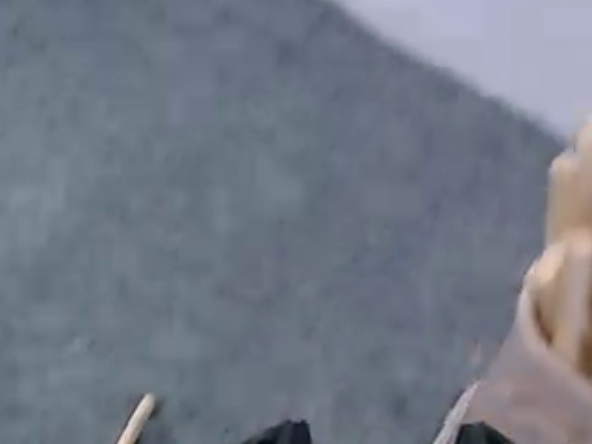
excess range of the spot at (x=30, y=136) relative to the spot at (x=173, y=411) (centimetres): 6.9
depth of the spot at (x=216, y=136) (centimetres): 39.8
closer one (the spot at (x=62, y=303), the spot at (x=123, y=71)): spot at (x=62, y=303)
